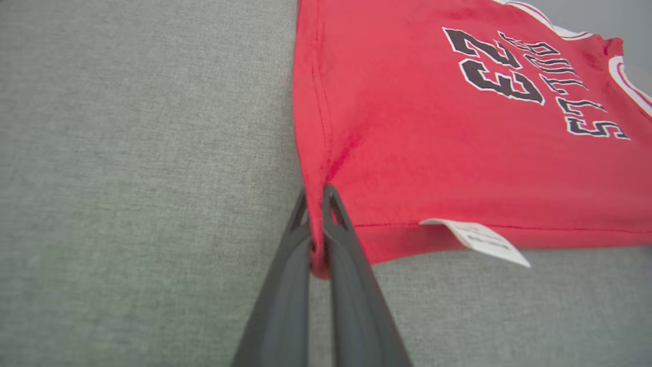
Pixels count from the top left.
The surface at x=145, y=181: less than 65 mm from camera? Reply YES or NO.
NO

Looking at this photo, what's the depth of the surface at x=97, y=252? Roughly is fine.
106 mm

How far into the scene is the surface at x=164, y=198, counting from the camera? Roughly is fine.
120 mm

